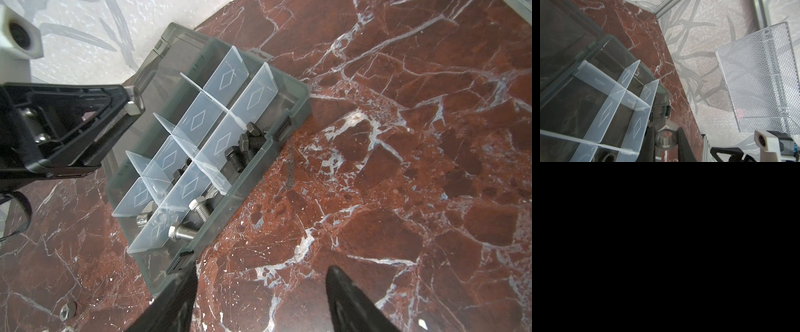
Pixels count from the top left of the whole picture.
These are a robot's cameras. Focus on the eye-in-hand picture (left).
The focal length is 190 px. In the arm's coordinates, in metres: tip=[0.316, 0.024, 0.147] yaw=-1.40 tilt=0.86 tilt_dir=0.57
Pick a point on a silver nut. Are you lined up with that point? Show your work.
Silver nut: pixel (134, 101)
Where the gripper would land if lowered vertically: (306, 248)
Offset right in the image ≈ -0.128 m
Offset up in the image ≈ 0.132 m
Image right, in the arm's axes = (cos(yaw), sin(yaw)) = (cos(-1.40), sin(-1.40)) = (0.170, -0.985)
Image up, in the arm's axes = (-sin(yaw), cos(yaw)) = (0.985, 0.170)
Move = offset right * image right + offset up * image up = -0.128 * (0.170, -0.985) + 0.132 * (0.985, 0.170) = (0.108, 0.149) m
Goal = tip + move = (0.316, 0.024) + (0.108, 0.149) = (0.424, 0.173) m
Length of the move = sqrt(0.108^2 + 0.149^2) = 0.184 m
Lined up (within 0.02 m)? 0.184 >= 0.02, so no
